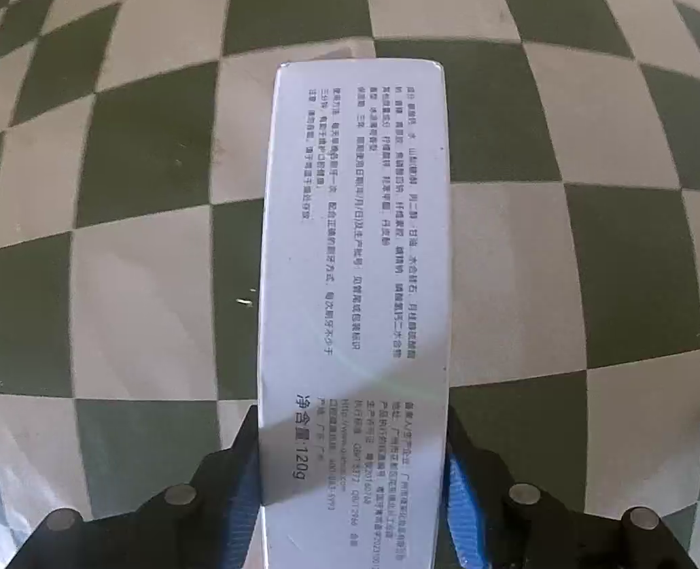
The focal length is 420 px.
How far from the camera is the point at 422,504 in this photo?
0.092 meters

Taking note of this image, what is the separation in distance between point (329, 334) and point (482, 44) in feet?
0.622

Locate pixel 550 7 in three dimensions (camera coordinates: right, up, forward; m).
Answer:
(0.125, 0.177, 0.197)

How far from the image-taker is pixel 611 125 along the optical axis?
0.184m

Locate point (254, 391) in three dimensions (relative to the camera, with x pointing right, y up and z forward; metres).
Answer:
(-0.042, -0.046, 0.174)

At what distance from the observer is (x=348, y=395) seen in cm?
9.6

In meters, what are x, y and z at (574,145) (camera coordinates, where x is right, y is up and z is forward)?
(0.115, 0.072, 0.183)

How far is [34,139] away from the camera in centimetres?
20.1

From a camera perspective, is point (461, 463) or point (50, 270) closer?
point (461, 463)

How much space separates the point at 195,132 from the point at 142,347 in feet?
0.361

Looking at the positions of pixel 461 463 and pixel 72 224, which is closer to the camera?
pixel 461 463

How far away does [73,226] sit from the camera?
190mm

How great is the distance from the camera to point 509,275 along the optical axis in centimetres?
17.6

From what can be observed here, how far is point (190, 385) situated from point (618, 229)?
0.722ft

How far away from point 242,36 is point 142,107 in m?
0.069

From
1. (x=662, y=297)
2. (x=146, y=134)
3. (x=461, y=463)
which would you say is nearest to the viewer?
(x=461, y=463)

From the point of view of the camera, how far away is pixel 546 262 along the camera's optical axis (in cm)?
17.6

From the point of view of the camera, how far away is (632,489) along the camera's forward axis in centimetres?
15.8

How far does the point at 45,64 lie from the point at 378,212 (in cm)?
29.3

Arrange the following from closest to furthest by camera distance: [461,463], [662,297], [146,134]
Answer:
[461,463]
[662,297]
[146,134]

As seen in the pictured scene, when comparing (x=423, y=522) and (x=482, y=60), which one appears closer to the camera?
(x=423, y=522)

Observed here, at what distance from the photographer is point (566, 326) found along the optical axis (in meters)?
0.171

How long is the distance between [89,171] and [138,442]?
14.8cm
